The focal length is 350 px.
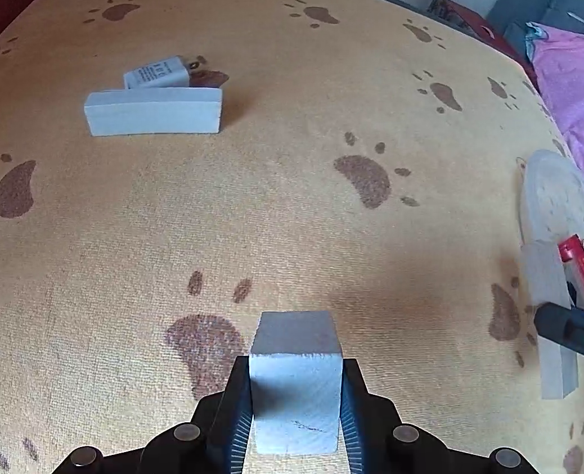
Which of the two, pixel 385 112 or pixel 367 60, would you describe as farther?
pixel 367 60

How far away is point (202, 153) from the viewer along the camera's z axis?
0.22m

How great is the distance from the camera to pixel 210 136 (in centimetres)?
22.5

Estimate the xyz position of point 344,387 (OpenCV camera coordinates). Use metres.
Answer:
(0.016, 0.046, 0.099)

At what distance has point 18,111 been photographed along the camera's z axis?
0.662 ft

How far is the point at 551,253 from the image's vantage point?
0.534ft

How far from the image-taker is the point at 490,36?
110.0 cm

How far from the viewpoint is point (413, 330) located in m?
0.20

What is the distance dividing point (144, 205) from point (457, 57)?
432 millimetres

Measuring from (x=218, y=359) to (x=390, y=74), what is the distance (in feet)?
0.99

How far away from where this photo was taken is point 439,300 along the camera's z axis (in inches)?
8.36

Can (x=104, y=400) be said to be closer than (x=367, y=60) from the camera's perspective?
Yes

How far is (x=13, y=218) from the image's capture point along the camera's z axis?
6.58 inches

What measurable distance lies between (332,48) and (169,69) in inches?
6.67

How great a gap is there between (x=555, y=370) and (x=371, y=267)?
131 millimetres

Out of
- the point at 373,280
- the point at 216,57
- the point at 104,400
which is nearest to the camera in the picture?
the point at 104,400

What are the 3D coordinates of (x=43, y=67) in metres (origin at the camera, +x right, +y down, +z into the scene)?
(-0.223, -0.163, 0.227)

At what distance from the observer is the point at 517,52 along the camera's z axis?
1.18 m

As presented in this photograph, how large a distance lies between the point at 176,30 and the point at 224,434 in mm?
333

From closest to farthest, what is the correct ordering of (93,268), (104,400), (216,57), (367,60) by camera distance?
(104,400) < (93,268) < (216,57) < (367,60)

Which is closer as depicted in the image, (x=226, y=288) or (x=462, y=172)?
(x=226, y=288)

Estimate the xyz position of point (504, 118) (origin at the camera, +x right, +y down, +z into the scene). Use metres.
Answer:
(0.258, -0.153, 0.352)

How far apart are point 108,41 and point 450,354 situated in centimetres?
38.0
